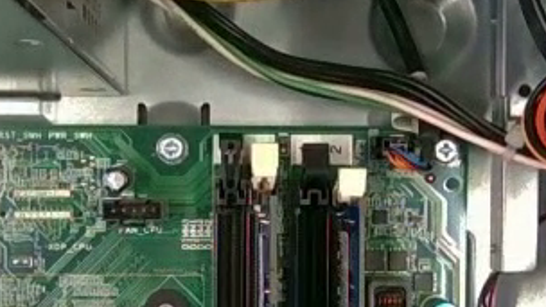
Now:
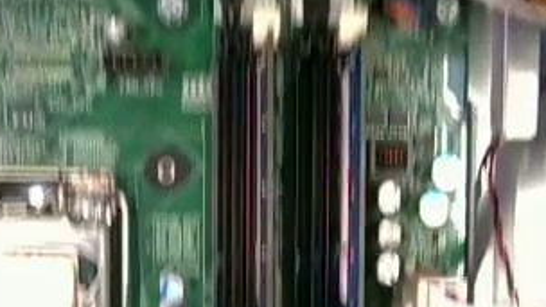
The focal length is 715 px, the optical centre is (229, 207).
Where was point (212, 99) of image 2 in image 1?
[211, 242]
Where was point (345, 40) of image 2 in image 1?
[344, 192]
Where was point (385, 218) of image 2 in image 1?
out of view
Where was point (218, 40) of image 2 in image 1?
[217, 184]
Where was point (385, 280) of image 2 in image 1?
out of view
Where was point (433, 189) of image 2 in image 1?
out of view
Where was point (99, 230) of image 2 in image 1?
out of view
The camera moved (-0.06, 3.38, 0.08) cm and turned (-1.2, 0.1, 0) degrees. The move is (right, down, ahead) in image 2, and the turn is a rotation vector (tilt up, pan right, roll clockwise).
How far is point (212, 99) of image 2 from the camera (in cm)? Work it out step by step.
In image 1: (211, 242)
Lens distortion: small
Without the rotation = (211, 242) rotated by (1.2, -0.1, 0) degrees = (210, 227)
Parallax in y = 227 - 99 = 128 px
Pixels from centre = 227 - 207 = 20 px
Depth = (focal length · move down - pixels from centre · move ahead) / parallax = (715 · 3.38 - 20 · 0.08) / 128 = (2416.7 - 1.6) / 128 = 2415.1 / 128 = 18.9 cm
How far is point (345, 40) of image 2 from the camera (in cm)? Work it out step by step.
In image 1: (344, 192)
Lens distortion: small
Without the rotation = (344, 192) rotated by (1.2, -0.1, 0) degrees = (343, 177)
Parallax in y = 177 - 40 = 137 px
Pixels from centre = 177 - 207 = -30 px
Depth = (focal length · move down - pixels from centre · move ahead) / parallax = (715 · 3.38 - (-30) · 0.08) / 137 = (2416.7 - (-2.4)) / 137 = 2419.1 / 137 = 17.7 cm
